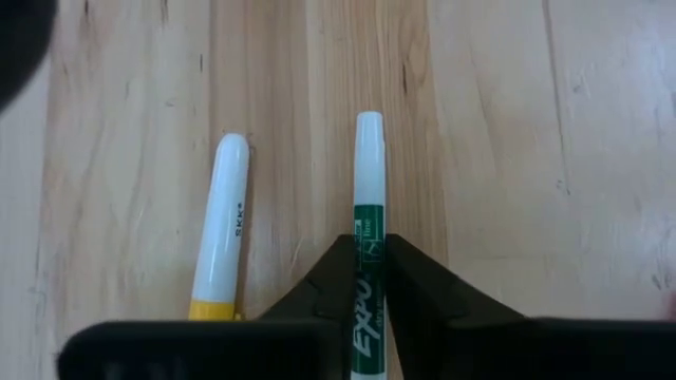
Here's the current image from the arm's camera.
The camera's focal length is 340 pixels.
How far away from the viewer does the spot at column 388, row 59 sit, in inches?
4.0 in

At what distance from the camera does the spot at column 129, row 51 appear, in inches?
3.9 in

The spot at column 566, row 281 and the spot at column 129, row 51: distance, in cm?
14.3 cm

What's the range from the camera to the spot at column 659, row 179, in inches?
4.0 in

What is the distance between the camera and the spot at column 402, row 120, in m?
0.100 m

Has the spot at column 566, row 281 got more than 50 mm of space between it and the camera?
yes

